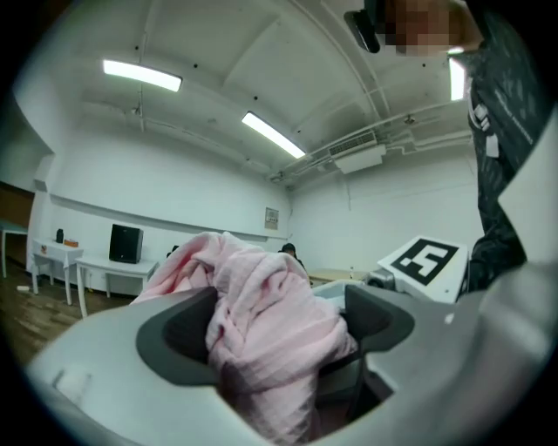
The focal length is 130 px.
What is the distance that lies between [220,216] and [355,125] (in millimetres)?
3255

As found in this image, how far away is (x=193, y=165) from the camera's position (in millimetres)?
2223

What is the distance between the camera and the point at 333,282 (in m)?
0.44

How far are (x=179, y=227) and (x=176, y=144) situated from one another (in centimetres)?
167.3

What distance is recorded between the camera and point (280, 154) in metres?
2.92

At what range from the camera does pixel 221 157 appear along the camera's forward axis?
104.43 inches

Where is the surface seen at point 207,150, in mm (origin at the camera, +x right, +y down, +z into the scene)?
(-1624, -1549, 2430)

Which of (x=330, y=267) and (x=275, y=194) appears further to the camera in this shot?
(x=275, y=194)

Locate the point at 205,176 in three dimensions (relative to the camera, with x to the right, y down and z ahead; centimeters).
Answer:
(-158.6, -92.5, 239.4)

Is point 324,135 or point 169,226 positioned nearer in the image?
point 169,226

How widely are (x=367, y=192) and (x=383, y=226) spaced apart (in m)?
0.76

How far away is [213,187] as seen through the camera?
2497mm

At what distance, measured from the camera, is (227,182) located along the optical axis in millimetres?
2726

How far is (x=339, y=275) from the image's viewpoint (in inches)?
75.56

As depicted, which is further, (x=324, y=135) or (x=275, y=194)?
(x=275, y=194)

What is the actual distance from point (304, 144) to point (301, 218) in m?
1.86

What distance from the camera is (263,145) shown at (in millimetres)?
2633

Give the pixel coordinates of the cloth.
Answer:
(261, 322)
